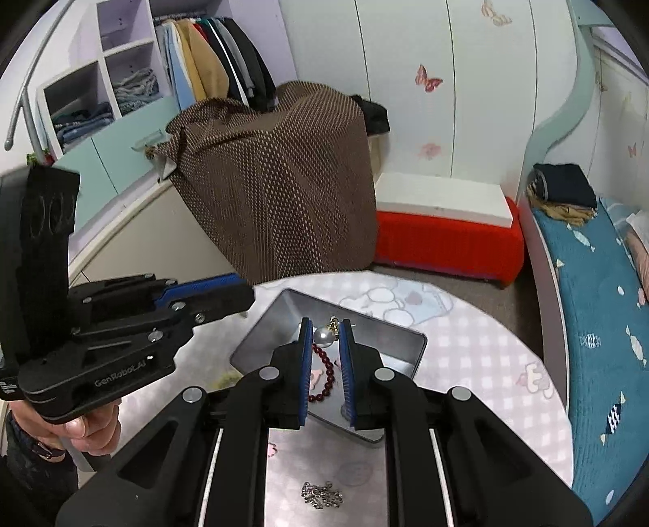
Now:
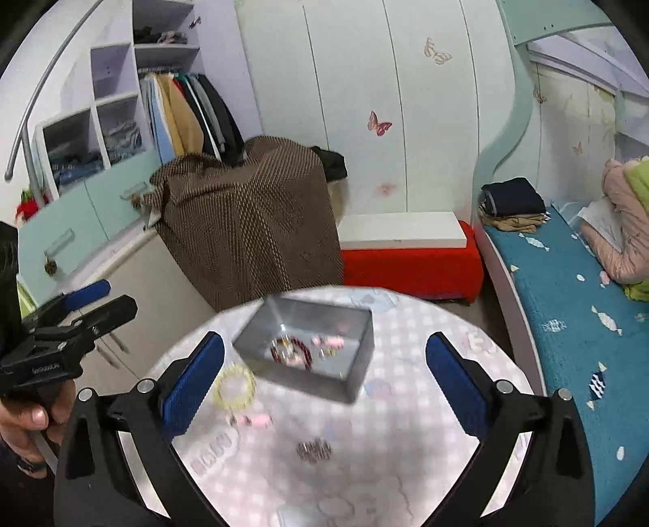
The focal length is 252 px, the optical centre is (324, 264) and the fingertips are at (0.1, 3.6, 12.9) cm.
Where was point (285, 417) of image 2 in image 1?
[293, 448]
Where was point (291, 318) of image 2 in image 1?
[313, 315]
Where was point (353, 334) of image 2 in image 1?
[398, 352]
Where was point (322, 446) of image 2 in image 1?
[332, 491]
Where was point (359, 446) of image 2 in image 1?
[379, 498]
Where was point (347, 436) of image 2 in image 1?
[365, 484]
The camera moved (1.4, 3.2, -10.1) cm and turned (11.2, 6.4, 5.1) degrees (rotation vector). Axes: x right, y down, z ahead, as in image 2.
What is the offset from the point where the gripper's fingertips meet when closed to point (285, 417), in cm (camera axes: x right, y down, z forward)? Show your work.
In image 1: (293, 448)
Lens distortion: too large to triangulate
Depth ≈ 24.7 cm
Right of the camera ≈ -4.5 cm
Down from the camera ≈ 17.6 cm
Offset = (right, down, depth) - fingertips = (-4.5, 17.6, 24.7) - (0.1, 3.6, 12.9) = (-4.6, 14.0, 11.8) cm
If I closed now, would that point be between the fingertips? no
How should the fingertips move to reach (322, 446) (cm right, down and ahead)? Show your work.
In image 1: (332, 491)
Lens distortion: too large to triangulate
Depth ≈ 21.2 cm
Right of the camera ≈ -0.2 cm
Down from the camera ≈ 19.1 cm
Offset = (right, down, depth) - fingertips = (-0.2, 19.1, 21.2) - (0.1, 3.6, 12.9) = (-0.3, 15.5, 8.3) cm
If I closed now, would that point be between the fingertips? no
